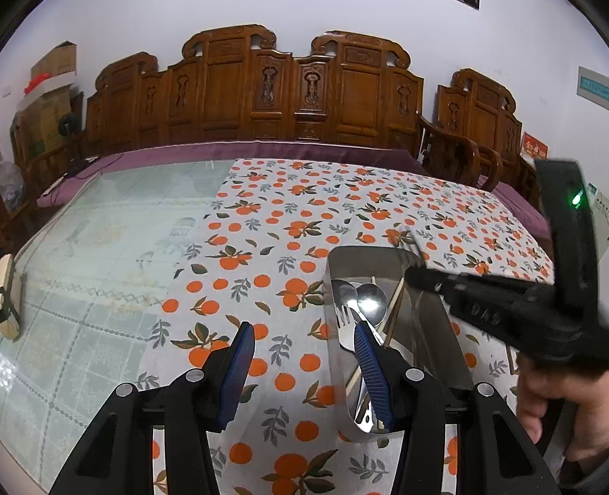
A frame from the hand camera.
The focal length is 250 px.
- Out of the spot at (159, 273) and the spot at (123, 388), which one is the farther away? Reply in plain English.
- I think the spot at (159, 273).
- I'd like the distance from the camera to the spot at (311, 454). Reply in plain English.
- Depth: 159 millimetres.
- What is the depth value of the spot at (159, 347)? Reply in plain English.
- I'd estimate 224 millimetres.
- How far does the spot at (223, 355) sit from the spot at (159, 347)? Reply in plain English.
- Estimated: 197 millimetres.
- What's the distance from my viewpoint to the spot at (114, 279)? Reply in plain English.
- Maybe 297 millimetres.
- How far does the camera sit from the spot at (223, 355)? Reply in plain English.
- Its depth is about 88 millimetres.
